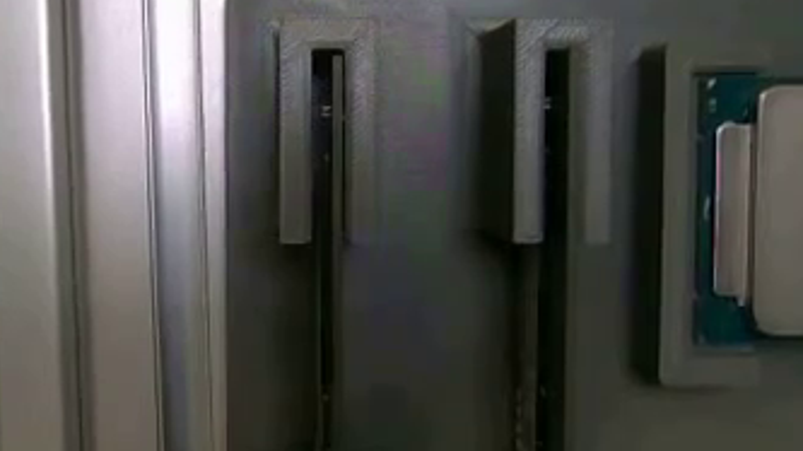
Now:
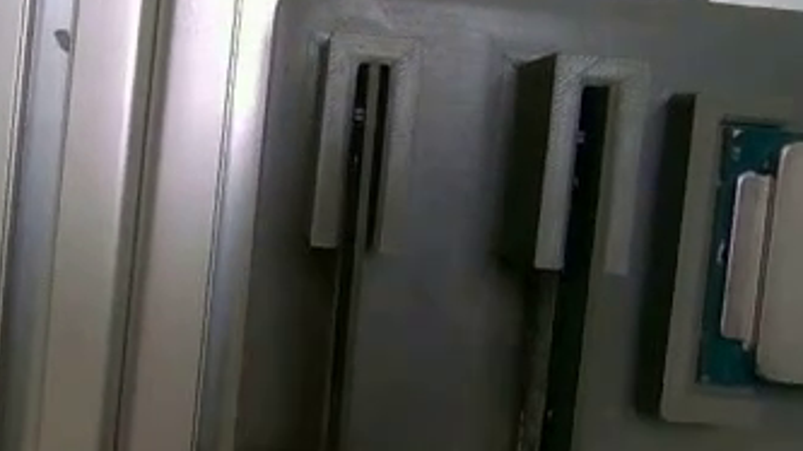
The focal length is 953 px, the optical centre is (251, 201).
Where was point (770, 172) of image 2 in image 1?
[750, 120]
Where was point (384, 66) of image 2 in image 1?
[339, 50]
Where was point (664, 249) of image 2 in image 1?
[647, 211]
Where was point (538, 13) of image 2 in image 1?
out of view
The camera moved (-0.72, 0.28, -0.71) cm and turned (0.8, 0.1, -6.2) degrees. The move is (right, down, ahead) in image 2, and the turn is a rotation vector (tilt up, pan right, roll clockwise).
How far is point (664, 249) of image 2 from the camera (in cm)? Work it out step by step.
Match in image 1: (647, 211)
Lens distortion: small
Without the rotation = (647, 211) rotated by (-0.8, -0.1, 6.2) degrees = (641, 267)
Shift in x = 641 − 664 = -23 px
Pixels from centre = 641 − 251 = 390 px
Depth = (focal length × move right − pixels from centre × move ahead) / shift = (953 × (-0.72) − 390 × (-0.71)) / (-23) = (-686.16 − (-276.9)) / (-23) = -409.26 / (-23) = 17.8 cm
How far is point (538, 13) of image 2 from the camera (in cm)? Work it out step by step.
Match in image 1: out of view, so can't triangulate
Depth by eye ≈ 17.3 cm
